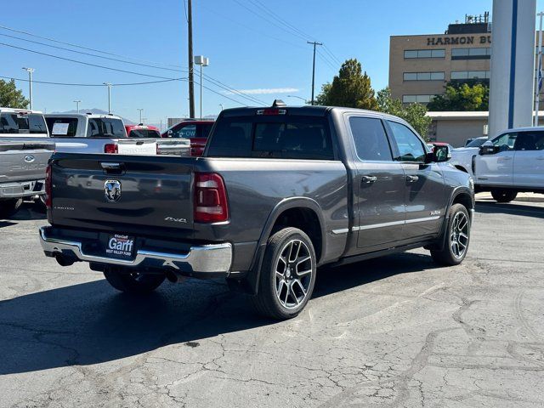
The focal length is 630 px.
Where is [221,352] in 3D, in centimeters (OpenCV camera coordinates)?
(-40, 117, 498)

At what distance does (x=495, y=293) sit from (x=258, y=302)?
294 centimetres

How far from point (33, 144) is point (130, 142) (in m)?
1.96

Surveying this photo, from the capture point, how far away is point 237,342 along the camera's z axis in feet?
17.2

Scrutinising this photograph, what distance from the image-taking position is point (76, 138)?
13438 mm

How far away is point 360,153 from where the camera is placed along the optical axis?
664 centimetres

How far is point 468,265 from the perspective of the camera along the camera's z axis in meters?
8.53

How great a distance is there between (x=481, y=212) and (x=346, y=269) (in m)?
7.79

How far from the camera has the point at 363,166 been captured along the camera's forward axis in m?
6.54

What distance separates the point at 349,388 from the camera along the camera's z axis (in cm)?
429

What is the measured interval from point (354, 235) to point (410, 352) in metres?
1.67

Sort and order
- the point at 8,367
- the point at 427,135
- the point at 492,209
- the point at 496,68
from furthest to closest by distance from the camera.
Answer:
the point at 427,135, the point at 496,68, the point at 492,209, the point at 8,367

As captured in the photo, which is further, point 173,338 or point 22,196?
point 22,196

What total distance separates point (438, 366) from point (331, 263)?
6.67ft

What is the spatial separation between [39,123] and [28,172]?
2695mm

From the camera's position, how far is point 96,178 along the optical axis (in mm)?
5441

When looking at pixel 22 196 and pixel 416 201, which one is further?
pixel 22 196

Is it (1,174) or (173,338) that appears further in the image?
(1,174)

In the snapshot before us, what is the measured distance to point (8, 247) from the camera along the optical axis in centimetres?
962

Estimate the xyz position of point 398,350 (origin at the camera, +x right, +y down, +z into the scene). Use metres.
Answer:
(1.01, 1.17, 5.06)

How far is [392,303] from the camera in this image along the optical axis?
6.51m

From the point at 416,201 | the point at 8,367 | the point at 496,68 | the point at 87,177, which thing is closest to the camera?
the point at 8,367

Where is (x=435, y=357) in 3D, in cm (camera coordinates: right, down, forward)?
(127, 119, 491)
